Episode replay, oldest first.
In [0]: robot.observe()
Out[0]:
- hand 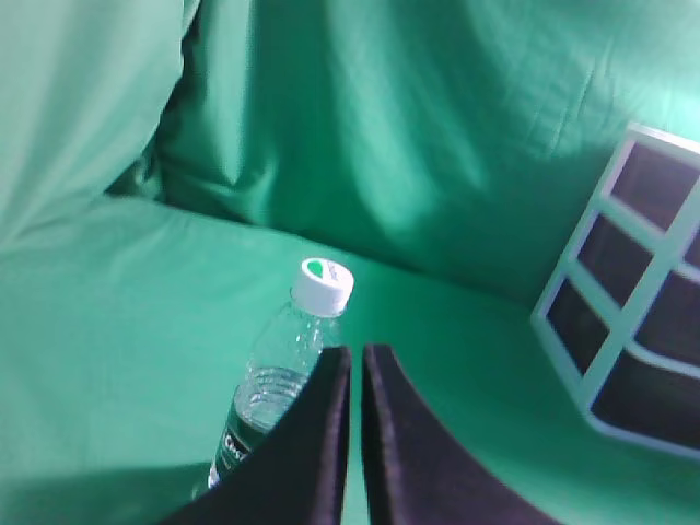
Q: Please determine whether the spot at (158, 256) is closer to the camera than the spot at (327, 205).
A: Yes.
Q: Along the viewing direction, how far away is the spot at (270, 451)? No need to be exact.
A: Approximately 8 centimetres.
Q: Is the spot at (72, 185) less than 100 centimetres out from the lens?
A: Yes.
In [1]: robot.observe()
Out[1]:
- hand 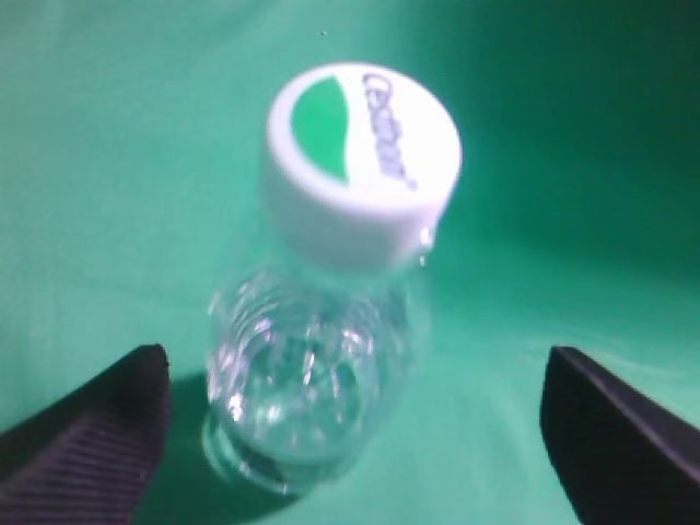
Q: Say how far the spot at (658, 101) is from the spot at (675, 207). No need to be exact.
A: Approximately 9 centimetres.
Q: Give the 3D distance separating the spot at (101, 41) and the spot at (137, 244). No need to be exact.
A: Approximately 16 centimetres.
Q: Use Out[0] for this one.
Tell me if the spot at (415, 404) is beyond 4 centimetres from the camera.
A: Yes.
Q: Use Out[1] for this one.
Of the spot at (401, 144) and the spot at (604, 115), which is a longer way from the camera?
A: The spot at (604, 115).
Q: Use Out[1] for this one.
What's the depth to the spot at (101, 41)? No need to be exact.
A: Approximately 34 centimetres.
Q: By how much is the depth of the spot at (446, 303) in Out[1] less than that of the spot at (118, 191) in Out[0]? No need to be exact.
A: 44 centimetres.
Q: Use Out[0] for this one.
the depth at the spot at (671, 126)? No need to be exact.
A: Approximately 66 centimetres.
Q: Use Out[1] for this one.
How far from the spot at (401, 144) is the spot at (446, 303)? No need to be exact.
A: Approximately 20 centimetres.
